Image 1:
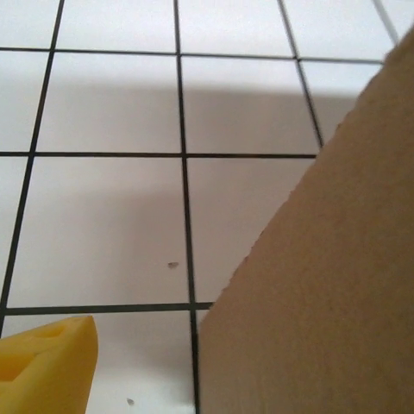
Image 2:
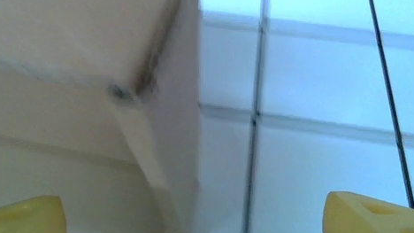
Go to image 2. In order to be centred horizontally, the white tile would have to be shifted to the left.
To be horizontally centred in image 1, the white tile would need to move right.
